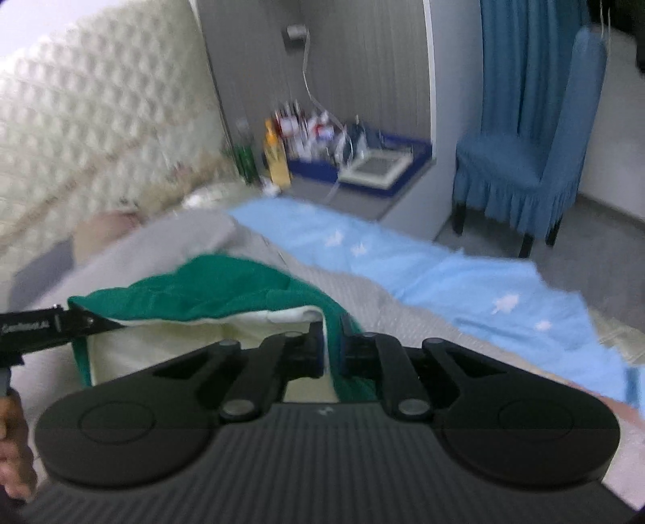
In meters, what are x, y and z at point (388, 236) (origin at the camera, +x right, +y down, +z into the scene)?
(0.091, -0.020, 0.431)

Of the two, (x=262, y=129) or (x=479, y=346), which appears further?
(x=262, y=129)

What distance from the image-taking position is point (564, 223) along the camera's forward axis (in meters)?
1.169

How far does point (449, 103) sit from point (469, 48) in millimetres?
415

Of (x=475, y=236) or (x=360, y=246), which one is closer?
(x=360, y=246)

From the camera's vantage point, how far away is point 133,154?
583 millimetres

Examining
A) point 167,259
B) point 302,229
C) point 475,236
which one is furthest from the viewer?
point 475,236

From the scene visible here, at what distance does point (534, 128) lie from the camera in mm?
1205

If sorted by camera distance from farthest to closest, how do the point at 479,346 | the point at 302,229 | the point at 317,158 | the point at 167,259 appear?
the point at 317,158 → the point at 302,229 → the point at 167,259 → the point at 479,346

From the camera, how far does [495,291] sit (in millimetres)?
311

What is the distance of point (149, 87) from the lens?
1.803 ft

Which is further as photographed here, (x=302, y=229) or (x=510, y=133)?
(x=510, y=133)

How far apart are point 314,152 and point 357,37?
43.4cm

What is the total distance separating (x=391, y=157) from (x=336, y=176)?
0.172 metres

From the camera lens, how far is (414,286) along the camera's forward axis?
0.326m

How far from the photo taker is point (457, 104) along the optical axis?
1004 millimetres

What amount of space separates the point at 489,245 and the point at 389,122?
64.5cm

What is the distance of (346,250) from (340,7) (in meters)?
0.885

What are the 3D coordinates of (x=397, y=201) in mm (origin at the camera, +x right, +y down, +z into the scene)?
(178, -123, 734)

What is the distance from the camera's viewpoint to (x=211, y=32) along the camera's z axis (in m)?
0.644

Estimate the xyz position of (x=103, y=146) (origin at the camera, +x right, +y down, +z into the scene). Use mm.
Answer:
(-515, -239, 512)

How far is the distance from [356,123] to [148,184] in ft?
2.284

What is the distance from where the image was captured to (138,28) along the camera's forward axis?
1.499ft
